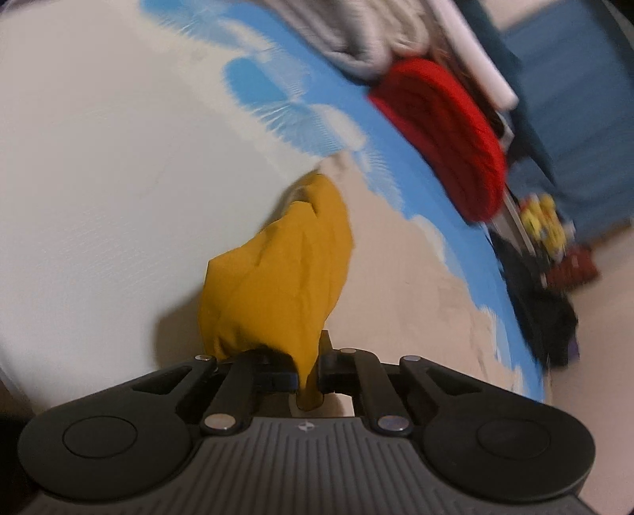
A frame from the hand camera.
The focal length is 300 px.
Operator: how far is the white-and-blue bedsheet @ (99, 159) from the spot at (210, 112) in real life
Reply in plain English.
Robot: Looks like 6.8 in.
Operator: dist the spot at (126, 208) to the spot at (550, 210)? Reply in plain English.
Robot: I get 74.9 in.
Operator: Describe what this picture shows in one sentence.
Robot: A black gripper is at a bunched yellow cloth that lies partly over a beige cloth on a blue and white sheet, with more folded fabrics along the far side.
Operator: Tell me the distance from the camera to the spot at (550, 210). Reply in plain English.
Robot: Estimated at 50.1 in.
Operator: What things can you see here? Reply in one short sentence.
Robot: I can see a yellow cloth, a beige cloth, a blue and white sheet, a rolled red fabric, some folded fabrics and a black gripper.
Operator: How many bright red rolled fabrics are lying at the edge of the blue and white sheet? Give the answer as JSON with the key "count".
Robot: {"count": 1}
